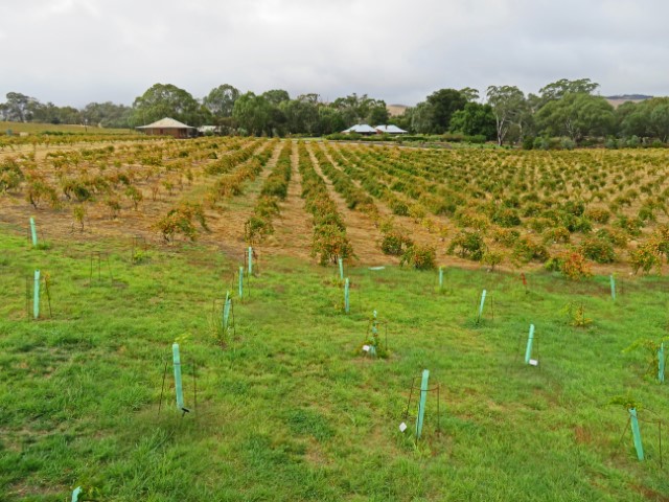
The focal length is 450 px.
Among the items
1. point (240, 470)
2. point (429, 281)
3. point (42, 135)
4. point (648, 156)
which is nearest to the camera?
point (240, 470)

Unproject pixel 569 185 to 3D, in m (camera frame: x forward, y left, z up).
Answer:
(29.73, -15.41, 4.29)

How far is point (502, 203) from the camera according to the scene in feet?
72.7

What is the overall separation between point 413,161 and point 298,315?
112 ft

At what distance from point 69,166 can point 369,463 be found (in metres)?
25.6

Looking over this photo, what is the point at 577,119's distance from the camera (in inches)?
3132

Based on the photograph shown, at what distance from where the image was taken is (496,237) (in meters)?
14.6

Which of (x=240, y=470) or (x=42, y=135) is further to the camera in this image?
(x=42, y=135)

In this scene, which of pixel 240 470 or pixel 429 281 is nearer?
pixel 240 470

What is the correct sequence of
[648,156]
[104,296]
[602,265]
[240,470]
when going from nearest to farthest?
[240,470]
[104,296]
[602,265]
[648,156]

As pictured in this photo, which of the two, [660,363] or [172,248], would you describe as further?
[172,248]

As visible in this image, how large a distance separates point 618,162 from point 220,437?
1805 inches

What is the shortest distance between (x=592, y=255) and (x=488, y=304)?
5.89 m

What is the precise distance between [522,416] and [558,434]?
0.47m

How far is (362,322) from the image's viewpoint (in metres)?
8.27

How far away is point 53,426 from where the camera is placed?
15.3 feet

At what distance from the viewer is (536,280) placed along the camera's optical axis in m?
11.6

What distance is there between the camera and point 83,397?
512 cm

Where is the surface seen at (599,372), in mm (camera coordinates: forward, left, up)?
(6742, -3947, -1814)

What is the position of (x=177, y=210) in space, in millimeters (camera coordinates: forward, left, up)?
(13312, 4627, 1184)

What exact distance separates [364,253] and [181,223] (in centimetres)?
525

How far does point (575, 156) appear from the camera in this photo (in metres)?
49.8

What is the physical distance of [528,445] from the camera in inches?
197
